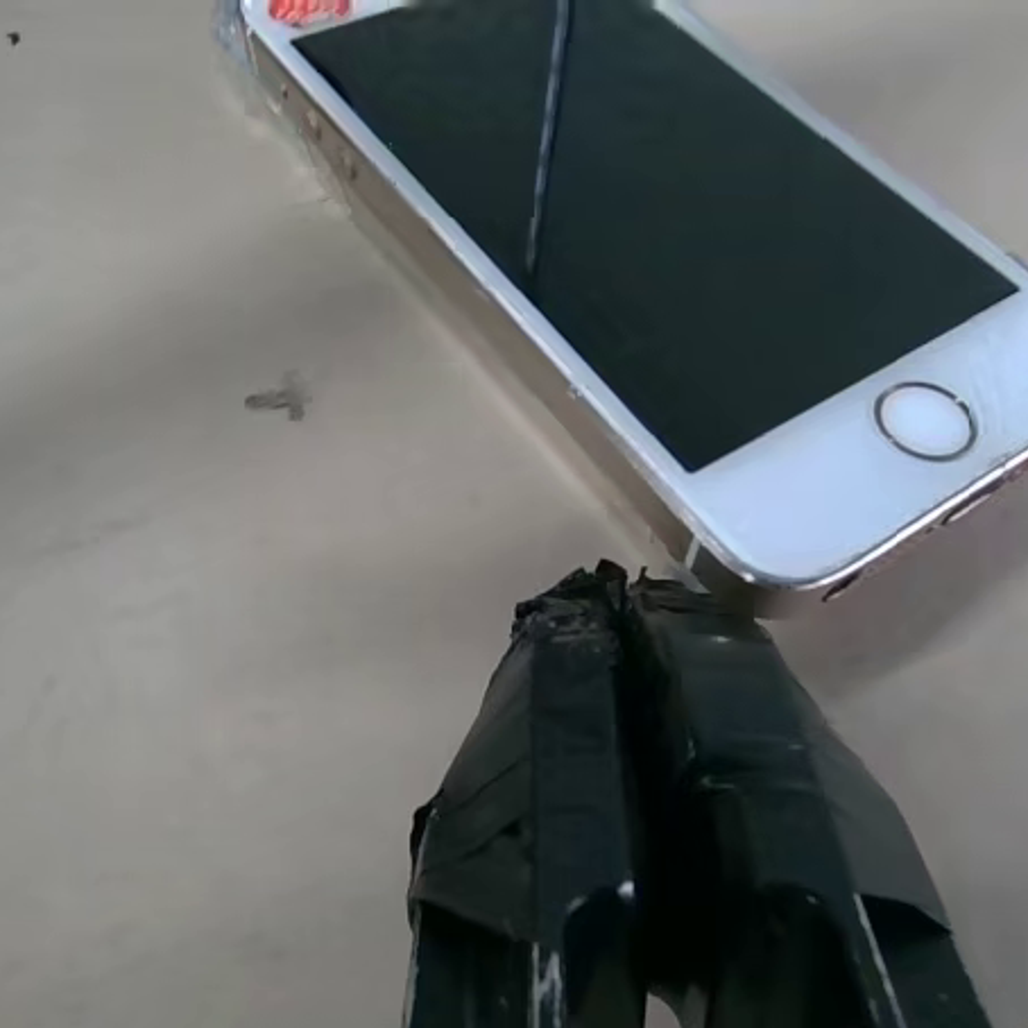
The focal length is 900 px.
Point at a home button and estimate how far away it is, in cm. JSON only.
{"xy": [929, 420], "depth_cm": 10.4}
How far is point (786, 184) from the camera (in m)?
0.12
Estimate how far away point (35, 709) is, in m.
0.11
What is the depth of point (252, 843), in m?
0.10
